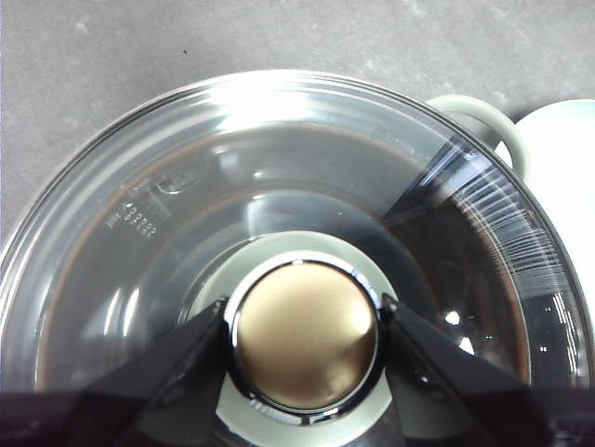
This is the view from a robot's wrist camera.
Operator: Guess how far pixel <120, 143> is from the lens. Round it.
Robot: About 0.18 meters
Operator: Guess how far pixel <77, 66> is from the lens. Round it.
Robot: About 0.35 meters
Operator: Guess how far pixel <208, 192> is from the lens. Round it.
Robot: About 0.19 meters
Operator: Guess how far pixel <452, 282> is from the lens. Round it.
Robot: About 0.21 meters
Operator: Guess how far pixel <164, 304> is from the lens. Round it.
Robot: About 0.19 meters
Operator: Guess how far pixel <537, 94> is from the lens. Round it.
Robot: About 0.37 meters
